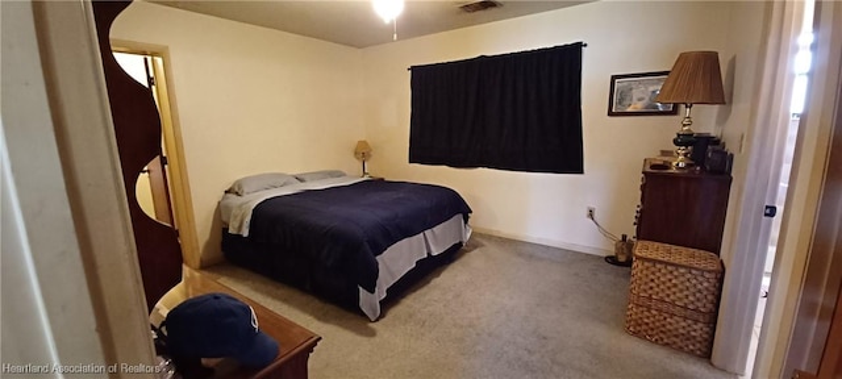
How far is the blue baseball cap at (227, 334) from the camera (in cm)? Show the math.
Opposite edges: (162, 326), (277, 343)
True size ≈ 29.1 cm
Apparent size = √((277 − 162)² + (343 − 326)²) = 116 px
Focal length ≈ 360 px
Depth = focal length × true size / apparent size = 360 × 29.1 / 116 = 90.3 cm
